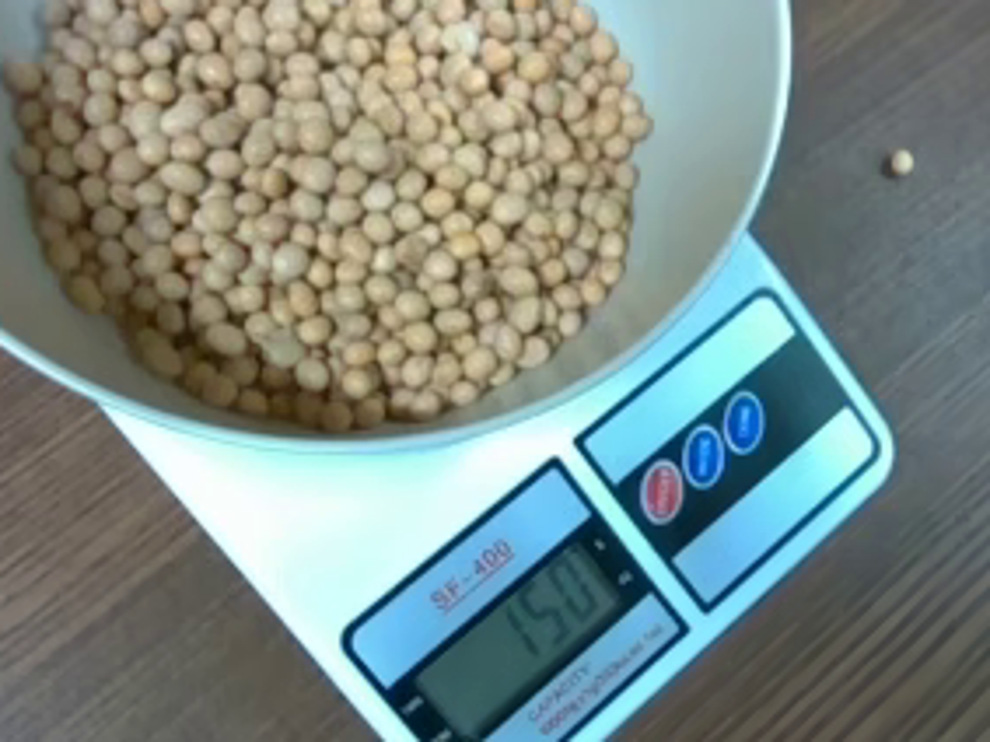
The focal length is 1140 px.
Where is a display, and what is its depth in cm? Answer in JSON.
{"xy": [554, 614], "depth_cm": 27.6}
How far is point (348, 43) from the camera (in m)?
0.243
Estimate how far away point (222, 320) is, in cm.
22.9
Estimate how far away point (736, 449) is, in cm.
29.2
